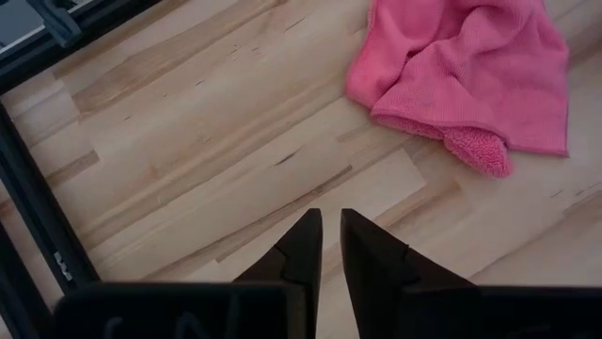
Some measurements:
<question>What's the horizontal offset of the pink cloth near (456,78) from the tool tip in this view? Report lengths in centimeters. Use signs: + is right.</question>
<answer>12.4</answer>
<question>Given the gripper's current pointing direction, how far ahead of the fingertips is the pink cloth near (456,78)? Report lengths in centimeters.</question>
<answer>18.2</answer>
